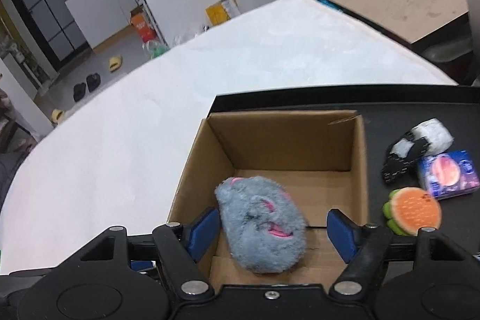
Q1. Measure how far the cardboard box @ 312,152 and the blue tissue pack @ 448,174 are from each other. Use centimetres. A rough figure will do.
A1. around 15 cm

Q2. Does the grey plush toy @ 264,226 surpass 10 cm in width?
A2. no

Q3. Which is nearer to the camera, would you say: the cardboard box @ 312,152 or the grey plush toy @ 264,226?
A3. the grey plush toy

